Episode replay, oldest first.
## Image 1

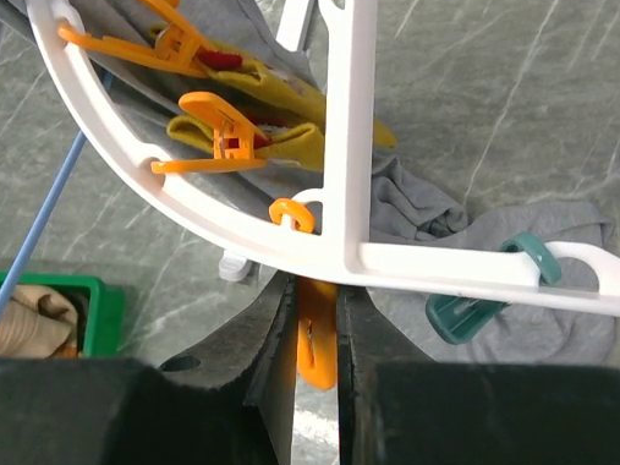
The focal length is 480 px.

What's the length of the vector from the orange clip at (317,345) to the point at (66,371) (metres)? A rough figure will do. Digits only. 0.11
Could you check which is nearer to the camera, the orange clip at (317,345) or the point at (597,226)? orange clip at (317,345)
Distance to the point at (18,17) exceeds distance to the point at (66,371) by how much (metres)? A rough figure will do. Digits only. 0.12
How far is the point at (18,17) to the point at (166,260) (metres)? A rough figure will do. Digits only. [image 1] 0.46
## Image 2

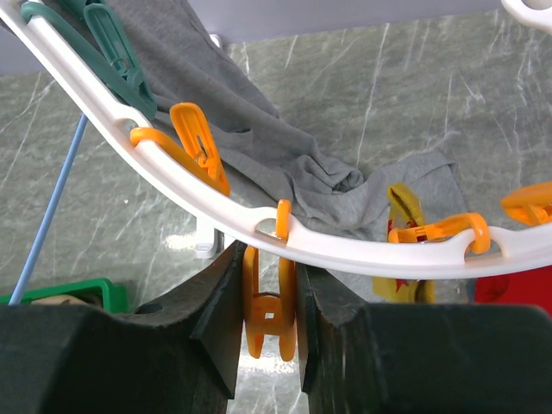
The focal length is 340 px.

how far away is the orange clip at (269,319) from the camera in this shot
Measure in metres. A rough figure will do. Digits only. 0.12
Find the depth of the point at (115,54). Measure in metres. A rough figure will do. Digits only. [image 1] 0.16
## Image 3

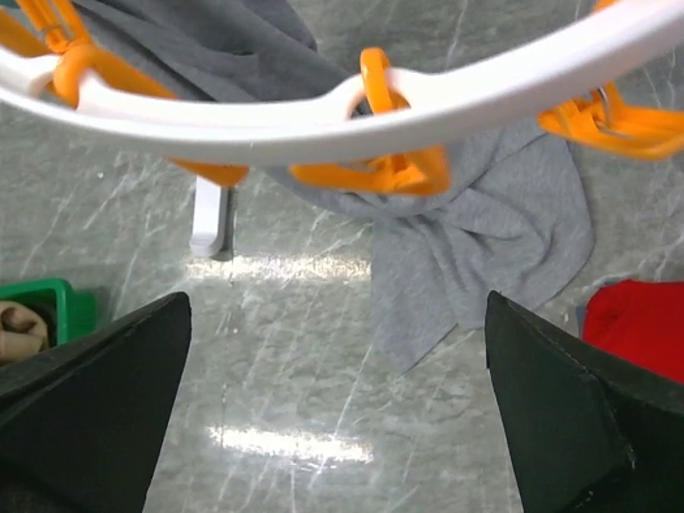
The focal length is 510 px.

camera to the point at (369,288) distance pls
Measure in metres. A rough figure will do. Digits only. 0.52
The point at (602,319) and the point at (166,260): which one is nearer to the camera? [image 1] point at (602,319)
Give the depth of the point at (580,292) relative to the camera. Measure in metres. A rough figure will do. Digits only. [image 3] 0.47
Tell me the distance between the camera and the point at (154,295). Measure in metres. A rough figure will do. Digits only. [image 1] 0.59
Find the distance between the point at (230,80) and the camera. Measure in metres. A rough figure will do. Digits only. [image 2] 0.33
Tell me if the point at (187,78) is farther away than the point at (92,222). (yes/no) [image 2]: no
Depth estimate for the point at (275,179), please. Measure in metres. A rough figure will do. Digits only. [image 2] 0.40
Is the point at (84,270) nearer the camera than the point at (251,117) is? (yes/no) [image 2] no
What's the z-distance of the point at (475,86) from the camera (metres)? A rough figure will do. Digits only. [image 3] 0.08
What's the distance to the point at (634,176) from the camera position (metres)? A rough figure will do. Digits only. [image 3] 0.47
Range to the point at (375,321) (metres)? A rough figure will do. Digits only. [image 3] 0.50
